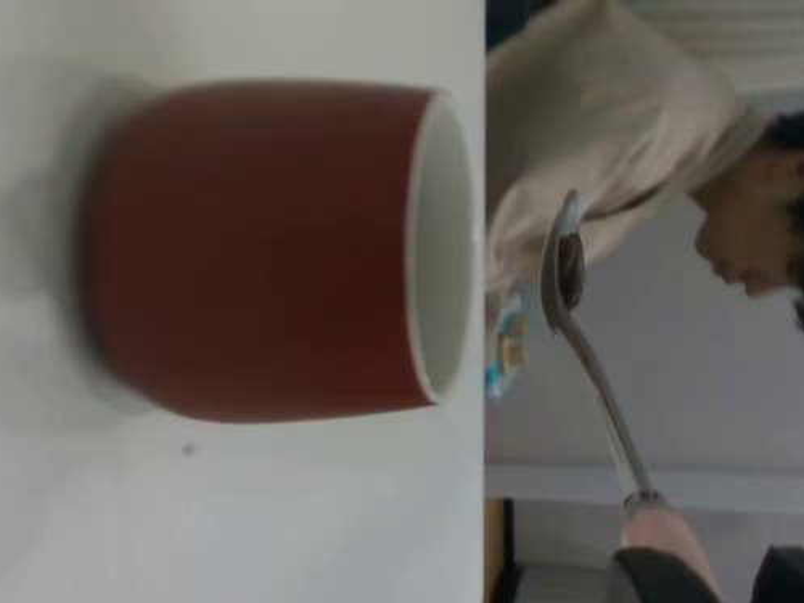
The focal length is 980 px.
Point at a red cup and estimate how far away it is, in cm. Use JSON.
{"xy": [275, 248], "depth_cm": 22.4}
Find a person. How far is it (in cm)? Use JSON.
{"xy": [611, 143], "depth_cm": 95.3}
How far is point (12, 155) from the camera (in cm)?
22.9
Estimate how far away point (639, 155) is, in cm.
97.5
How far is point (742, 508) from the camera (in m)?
1.64
